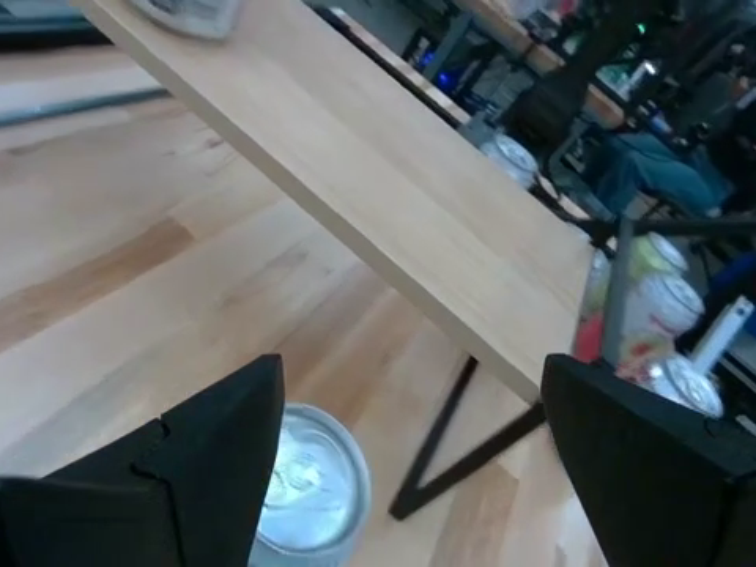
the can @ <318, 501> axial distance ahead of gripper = 4 cm.
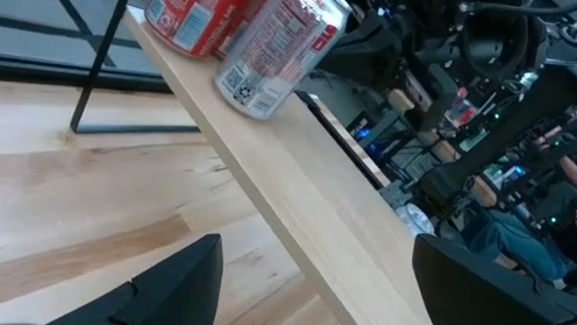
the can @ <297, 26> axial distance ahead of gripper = 19 cm.
